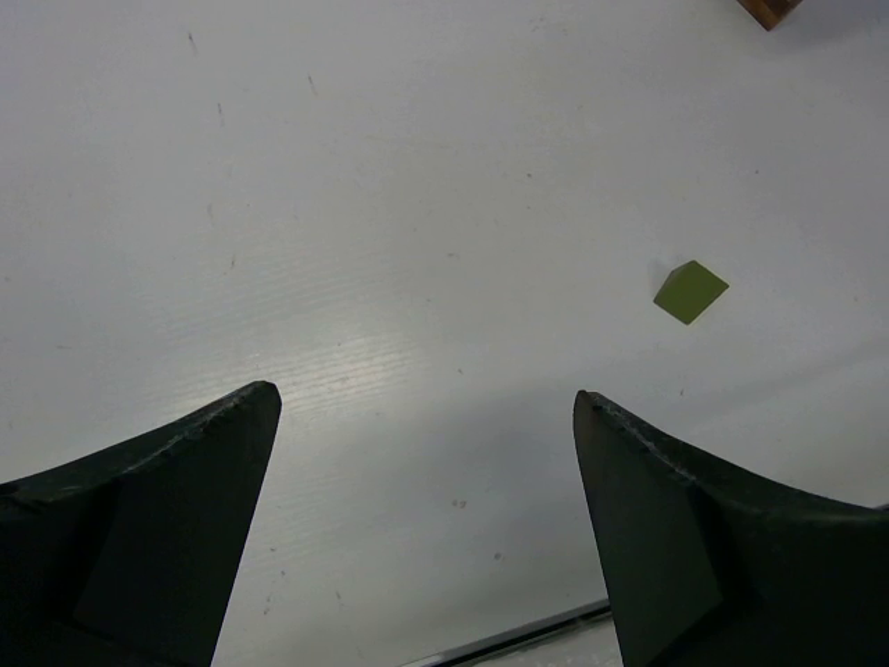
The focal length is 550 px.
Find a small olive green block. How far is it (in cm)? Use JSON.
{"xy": [692, 285], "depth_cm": 35.3}
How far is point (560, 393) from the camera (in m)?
0.355
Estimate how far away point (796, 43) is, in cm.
40.0
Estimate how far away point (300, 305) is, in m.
0.350
